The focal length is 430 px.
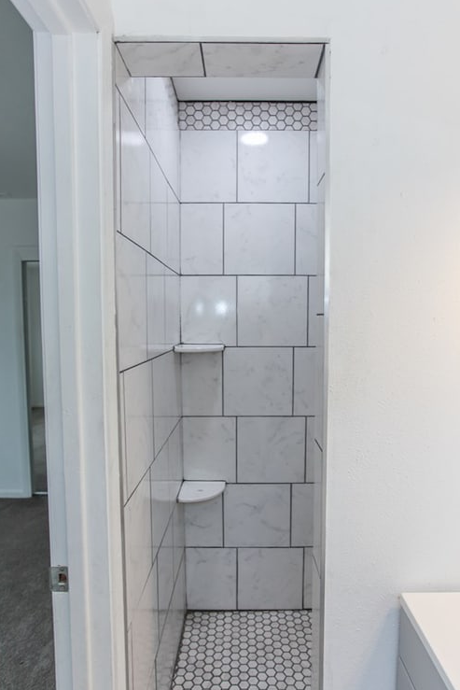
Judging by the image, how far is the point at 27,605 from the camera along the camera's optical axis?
2.22m

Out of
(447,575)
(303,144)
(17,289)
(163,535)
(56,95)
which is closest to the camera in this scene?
(56,95)

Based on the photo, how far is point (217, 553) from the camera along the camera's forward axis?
198cm

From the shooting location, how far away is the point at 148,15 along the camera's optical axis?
0.93 meters

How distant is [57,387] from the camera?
0.86 meters

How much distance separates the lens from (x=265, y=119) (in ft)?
6.21

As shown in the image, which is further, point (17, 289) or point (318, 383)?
point (17, 289)

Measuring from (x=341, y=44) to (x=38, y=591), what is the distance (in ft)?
8.92

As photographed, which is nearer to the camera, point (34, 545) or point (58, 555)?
point (58, 555)

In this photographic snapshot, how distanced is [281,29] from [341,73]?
6.1 inches

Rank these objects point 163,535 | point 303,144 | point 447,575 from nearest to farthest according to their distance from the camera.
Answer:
point 447,575 < point 163,535 < point 303,144

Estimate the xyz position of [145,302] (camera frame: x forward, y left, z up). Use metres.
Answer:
(1.23, 0.24, 0.12)

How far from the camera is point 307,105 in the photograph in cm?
189

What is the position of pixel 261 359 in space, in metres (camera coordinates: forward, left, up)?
(1.94, -0.15, -0.06)

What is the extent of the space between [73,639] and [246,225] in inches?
61.9

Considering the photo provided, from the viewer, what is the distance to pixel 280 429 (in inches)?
76.9

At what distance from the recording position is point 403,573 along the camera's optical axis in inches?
38.4

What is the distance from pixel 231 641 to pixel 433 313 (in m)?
1.63

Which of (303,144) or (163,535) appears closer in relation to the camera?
(163,535)

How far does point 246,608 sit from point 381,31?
2.19m

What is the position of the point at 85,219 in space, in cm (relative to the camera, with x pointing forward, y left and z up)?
(84, 27, 24)

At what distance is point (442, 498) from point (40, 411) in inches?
175

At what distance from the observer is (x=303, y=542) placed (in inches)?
77.1
